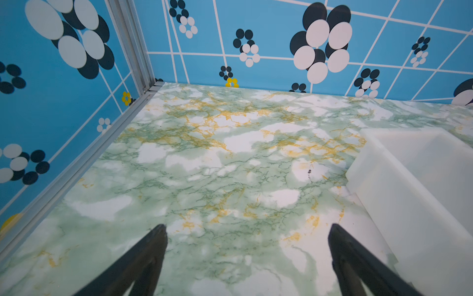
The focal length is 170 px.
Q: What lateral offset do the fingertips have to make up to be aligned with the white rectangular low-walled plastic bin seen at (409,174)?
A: 160 mm right
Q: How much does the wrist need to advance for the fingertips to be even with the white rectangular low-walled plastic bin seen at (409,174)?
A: 65 mm
